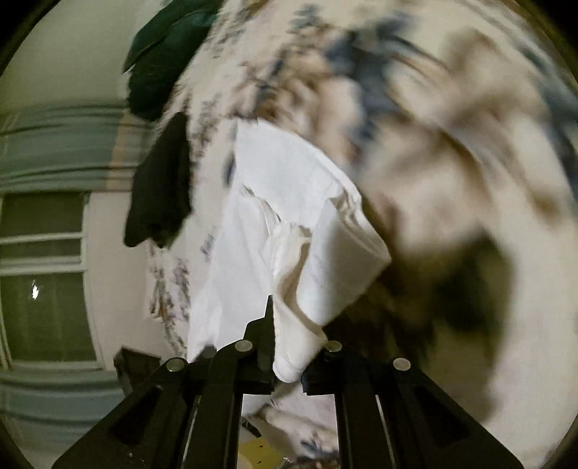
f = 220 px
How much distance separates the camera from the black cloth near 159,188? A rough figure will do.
The distance from the camera to the black cloth near 159,188 is 0.43 m.
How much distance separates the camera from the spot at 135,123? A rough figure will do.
The distance from the camera to the spot at 135,123 is 1.30 m.
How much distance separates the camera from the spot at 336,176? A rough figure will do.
The distance from the camera to the spot at 336,176 is 0.15 m.
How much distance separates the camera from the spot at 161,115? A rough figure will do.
The distance from the camera to the spot at 161,115 is 0.96 m.
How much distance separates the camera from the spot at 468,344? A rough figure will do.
The distance from the camera to the spot at 468,344 is 0.09 m.
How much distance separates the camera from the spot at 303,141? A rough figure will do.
The distance from the camera to the spot at 303,141 is 0.17 m.
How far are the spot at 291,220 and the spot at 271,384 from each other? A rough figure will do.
A straight line from the spot at 291,220 to the spot at 271,384 would be 0.13 m long.
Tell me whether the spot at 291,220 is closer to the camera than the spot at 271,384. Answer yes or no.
no
